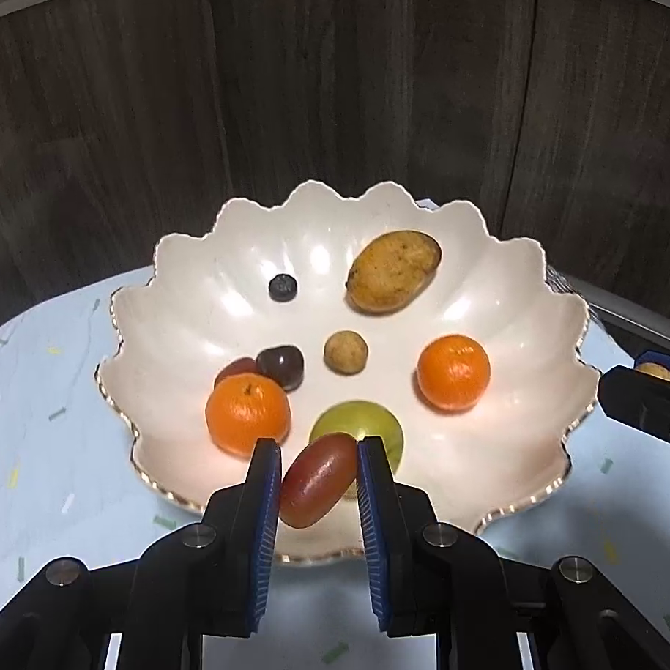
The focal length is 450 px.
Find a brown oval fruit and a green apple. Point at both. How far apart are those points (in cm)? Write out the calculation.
Brown oval fruit: at (321, 471), depth ≈ 11.7 cm
Green apple: at (361, 419), depth ≈ 21.1 cm
Gap in the image plane ≈ 2.0 cm
Depth gap = 21.1 - 11.7 = 9.4 cm
Straight-line distance = √(gap in the image plane² + depth gap²) = √(2.0² + 9.4²) = 9.6 cm
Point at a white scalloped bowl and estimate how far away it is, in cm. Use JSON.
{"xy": [488, 461], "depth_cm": 23.1}
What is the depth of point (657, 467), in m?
0.224
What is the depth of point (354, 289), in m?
0.313
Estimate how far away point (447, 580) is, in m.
0.068
